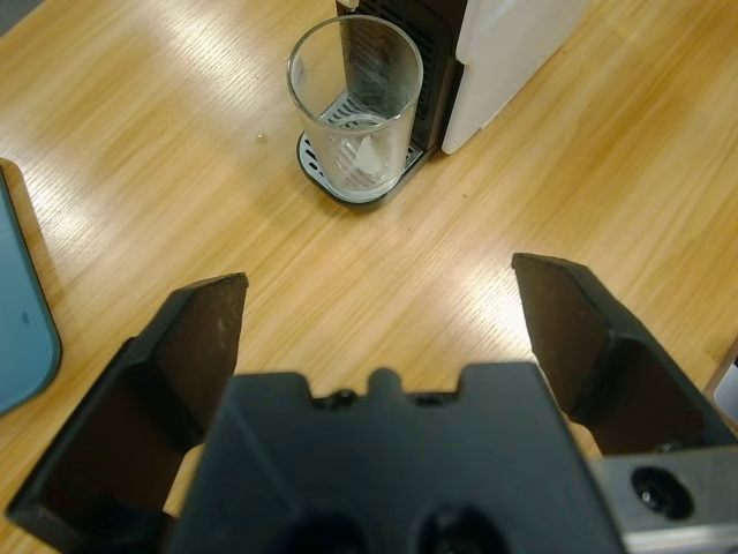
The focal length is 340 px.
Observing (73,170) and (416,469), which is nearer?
(416,469)

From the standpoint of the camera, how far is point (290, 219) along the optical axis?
0.925ft

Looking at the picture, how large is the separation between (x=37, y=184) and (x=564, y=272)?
40.2cm

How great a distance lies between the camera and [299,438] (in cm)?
4.9

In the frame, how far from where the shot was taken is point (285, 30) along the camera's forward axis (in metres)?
0.314

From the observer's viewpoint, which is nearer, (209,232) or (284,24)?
(209,232)

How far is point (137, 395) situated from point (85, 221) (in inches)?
11.56

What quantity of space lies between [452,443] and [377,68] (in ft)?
0.804

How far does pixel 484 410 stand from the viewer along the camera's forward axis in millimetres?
51

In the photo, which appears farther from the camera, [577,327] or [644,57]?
[644,57]

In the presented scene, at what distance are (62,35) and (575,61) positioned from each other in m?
0.487

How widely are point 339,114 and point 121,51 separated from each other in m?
0.227

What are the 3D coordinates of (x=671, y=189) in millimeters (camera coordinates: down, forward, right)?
(-94, 289, 253)

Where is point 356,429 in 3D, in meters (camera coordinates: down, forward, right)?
(0.019, 0.049, -0.003)

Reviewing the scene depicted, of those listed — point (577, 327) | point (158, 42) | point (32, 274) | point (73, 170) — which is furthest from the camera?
point (158, 42)

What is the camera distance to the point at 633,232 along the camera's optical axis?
282 millimetres

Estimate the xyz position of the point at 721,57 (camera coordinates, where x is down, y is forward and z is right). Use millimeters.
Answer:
(-238, 315, 338)

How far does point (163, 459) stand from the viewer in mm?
79

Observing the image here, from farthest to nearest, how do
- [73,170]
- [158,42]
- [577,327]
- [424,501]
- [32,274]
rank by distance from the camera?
[158,42] > [73,170] > [32,274] > [577,327] > [424,501]

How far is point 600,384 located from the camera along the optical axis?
7.9 cm

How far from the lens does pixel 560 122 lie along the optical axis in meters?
0.300

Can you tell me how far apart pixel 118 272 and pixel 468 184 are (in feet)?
0.967

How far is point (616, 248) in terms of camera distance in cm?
28.0
